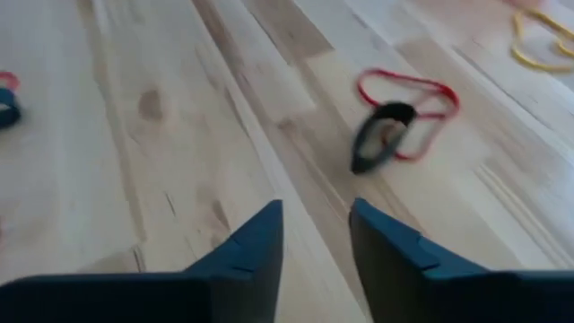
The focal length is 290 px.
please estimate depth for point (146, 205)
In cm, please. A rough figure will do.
Point (146, 205) sits about 17 centimetres away.
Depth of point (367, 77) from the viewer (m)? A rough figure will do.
About 0.23 metres.
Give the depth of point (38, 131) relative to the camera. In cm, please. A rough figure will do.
Depth: 20 centimetres.
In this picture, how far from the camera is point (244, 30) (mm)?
259 millimetres, roughly.
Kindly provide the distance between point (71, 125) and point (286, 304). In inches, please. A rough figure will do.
It's about 8 inches.
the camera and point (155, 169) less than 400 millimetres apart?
Yes.
